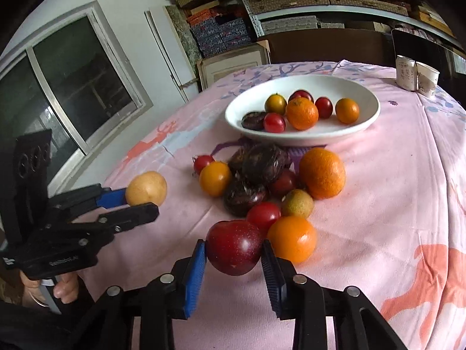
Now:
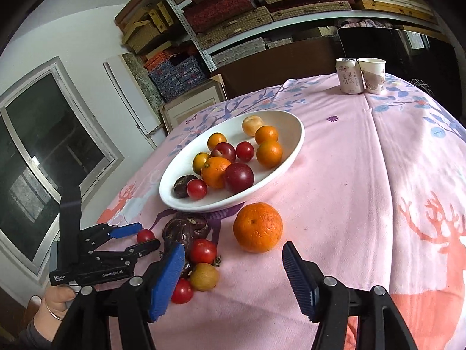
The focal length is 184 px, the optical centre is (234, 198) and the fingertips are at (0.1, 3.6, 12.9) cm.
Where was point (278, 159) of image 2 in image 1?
[355, 119]
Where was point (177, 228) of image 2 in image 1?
[269, 150]
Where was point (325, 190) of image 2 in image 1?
[396, 152]
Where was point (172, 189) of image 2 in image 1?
[239, 121]
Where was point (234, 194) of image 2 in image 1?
[318, 134]
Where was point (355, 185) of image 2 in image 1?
[419, 157]
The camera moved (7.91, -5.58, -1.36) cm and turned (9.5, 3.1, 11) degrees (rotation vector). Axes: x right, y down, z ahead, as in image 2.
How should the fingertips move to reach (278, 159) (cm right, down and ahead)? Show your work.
Match in image 1: (355, 119)
Lens distortion: too large to triangulate
Depth by eye ≈ 23.2 cm
Right of the camera ≈ 5.8 cm
Down from the camera ≈ -5.0 cm
Offset = (right, down, depth) - fingertips = (5.8, -5.0, 23.2) - (0.1, 3.6, 12.9) = (5.7, -8.6, 10.3) cm
If I closed now, would that point be between the fingertips? no
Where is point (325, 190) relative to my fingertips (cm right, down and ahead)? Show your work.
Match in image 1: (396, 152)
Lens distortion: too large to triangulate
Depth by eye ≈ 18.9 cm
Right of the camera ≈ 10.2 cm
Down from the camera ≈ -0.9 cm
Offset = (right, down, depth) - fingertips = (10.2, -0.9, 18.9) - (0.1, 3.6, 12.9) = (10.1, -4.5, 6.0) cm
If I closed now, would that point be between the fingertips? no
